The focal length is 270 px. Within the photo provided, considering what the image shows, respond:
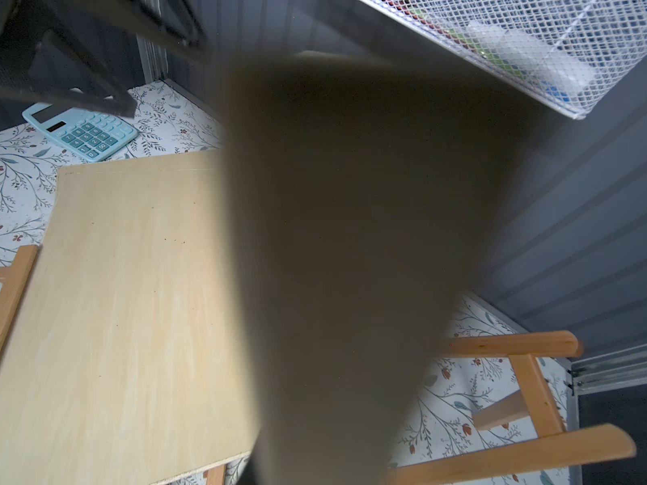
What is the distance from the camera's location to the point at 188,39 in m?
0.137

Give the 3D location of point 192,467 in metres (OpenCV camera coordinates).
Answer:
(-0.125, 0.199, 0.254)

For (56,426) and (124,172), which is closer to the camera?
(56,426)

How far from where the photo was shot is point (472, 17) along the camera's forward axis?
29.9cm

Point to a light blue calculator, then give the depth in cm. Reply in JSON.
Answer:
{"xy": [80, 130], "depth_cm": 49.6}

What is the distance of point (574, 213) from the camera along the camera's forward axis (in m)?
0.435

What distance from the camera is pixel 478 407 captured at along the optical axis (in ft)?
1.515

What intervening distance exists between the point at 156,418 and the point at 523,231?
0.580 metres

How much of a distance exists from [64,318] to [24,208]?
0.253 metres

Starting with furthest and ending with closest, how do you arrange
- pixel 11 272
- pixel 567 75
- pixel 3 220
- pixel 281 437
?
pixel 3 220, pixel 11 272, pixel 567 75, pixel 281 437

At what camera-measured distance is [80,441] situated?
0.238 metres

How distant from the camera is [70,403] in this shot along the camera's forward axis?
0.825 ft

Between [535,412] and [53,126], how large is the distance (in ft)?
2.661

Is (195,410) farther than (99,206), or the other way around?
(99,206)

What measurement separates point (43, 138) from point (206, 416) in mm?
583

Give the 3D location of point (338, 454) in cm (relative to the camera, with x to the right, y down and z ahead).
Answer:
(0.3, 4.5, 6.3)

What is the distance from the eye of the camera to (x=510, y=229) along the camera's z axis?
1.618ft

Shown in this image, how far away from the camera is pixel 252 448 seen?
277 millimetres
